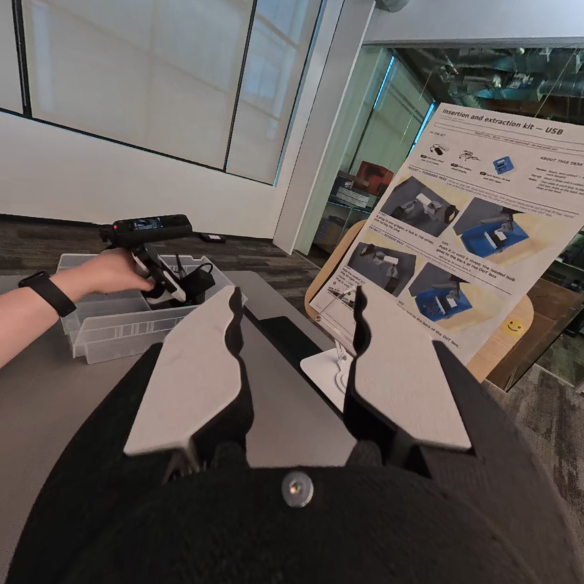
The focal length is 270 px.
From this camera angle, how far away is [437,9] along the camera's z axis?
2387 millimetres

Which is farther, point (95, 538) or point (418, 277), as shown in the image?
point (418, 277)

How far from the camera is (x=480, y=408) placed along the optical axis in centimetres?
6.6

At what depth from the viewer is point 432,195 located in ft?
1.51

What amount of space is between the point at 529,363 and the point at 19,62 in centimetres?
427.0

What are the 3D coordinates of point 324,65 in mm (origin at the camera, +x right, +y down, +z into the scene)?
(371, -2532, 3119)

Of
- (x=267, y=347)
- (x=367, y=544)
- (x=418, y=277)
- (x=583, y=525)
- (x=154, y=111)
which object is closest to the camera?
(x=367, y=544)

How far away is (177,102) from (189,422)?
3167mm

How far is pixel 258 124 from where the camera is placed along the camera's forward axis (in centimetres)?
306.8

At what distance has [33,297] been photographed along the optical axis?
365 mm

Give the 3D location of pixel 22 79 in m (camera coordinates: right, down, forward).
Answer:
(-1.800, -1.419, 1.934)

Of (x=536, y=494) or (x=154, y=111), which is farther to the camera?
(x=154, y=111)

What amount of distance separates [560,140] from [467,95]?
15.355ft

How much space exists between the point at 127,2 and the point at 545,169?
2974 mm

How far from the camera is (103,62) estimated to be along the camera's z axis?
6.995 ft

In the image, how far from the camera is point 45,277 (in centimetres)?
37.9

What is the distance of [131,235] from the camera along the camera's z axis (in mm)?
428

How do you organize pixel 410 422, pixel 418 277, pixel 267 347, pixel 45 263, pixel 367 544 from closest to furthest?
1. pixel 367 544
2. pixel 410 422
3. pixel 418 277
4. pixel 267 347
5. pixel 45 263

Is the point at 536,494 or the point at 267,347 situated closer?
the point at 536,494

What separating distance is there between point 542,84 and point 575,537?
4267mm

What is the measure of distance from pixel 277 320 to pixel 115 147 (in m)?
2.52

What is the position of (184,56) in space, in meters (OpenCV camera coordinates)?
(-0.909, -1.988, 2.406)

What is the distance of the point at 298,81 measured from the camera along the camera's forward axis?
3112 mm
